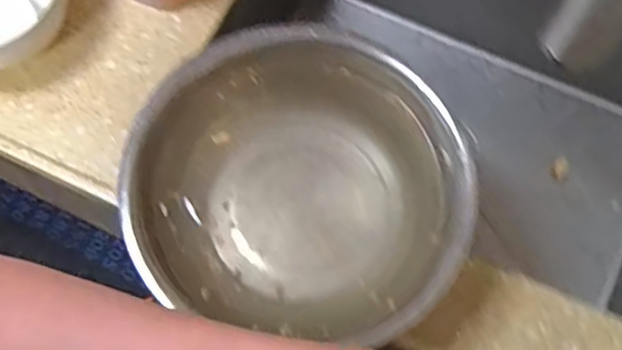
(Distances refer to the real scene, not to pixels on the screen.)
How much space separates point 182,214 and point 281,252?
0.322 feet

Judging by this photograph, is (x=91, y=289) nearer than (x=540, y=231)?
Yes

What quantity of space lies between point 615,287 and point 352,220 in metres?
0.432

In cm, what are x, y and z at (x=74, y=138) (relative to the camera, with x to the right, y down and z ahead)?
(-24.4, -3.8, 66.6)

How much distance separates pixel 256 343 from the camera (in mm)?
374

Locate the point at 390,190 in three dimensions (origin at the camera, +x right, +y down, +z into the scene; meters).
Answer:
(0.076, 0.015, 0.618)

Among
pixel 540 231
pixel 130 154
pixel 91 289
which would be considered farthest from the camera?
pixel 540 231

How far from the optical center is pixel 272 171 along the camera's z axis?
61.4cm

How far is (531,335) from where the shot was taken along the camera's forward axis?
60.2 cm

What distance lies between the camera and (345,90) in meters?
0.624

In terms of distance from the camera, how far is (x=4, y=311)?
0.361 m

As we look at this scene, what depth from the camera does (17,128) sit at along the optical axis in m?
0.674

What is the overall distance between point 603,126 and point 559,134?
0.056 metres

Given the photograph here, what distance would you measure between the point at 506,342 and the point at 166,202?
0.338m

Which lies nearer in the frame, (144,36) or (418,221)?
(418,221)

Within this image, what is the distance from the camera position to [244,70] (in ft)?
1.983

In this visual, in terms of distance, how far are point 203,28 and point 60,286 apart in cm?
40.6

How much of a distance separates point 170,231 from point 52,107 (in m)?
0.229

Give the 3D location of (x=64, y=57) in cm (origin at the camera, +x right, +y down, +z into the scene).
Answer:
(-26.7, -12.7, 69.9)

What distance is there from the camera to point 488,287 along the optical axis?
63.0 centimetres

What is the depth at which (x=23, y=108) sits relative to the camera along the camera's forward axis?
0.682 metres

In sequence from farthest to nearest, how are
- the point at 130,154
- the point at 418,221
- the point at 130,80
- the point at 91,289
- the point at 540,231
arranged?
the point at 540,231 → the point at 130,80 → the point at 418,221 → the point at 130,154 → the point at 91,289

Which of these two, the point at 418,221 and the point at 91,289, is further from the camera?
the point at 418,221
